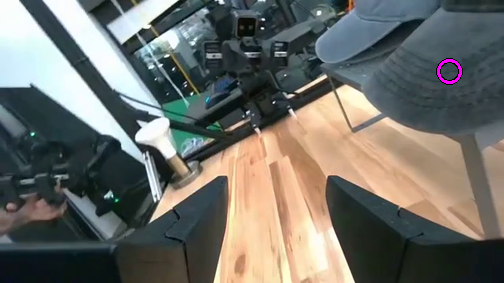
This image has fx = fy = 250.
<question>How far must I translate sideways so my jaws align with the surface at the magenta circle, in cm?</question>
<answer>Measured left/right from the fingertips, the surface at the magenta circle sits 9.9 centimeters to the right.</answer>
